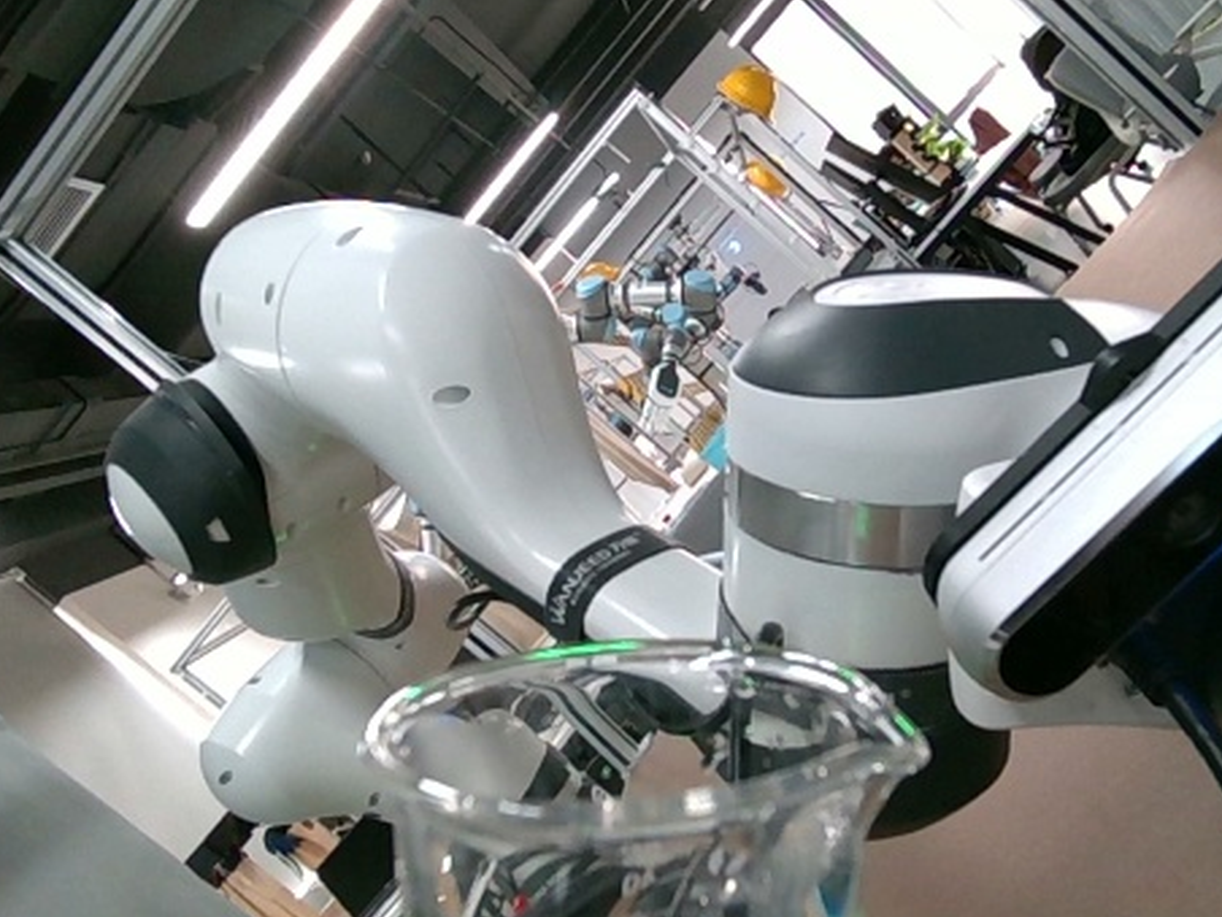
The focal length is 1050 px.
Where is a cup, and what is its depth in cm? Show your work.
Position in the image: (636, 818)
Endpoints: (404, 888), (858, 888)
Size in the image = 858 − 404 = 454 px
Actual size ≈ 4.8 cm
Depth = focal length × actual size ÷ size in the image = 1050 × 4.8 ÷ 454 = 11.1 cm
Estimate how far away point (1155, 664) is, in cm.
21.9
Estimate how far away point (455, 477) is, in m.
0.428
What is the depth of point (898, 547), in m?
0.290
